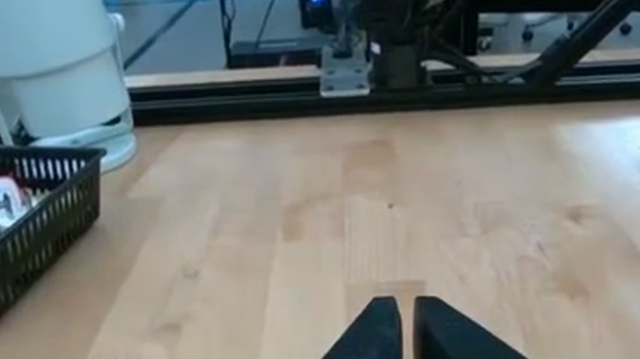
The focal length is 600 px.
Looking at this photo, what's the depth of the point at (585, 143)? 512 millimeters
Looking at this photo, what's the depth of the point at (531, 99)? 602 millimeters
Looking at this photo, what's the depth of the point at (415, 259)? 379 millimeters
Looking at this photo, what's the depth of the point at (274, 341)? 321 millimeters
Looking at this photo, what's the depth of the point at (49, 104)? 491 millimeters
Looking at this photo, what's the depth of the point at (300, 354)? 311 millimeters
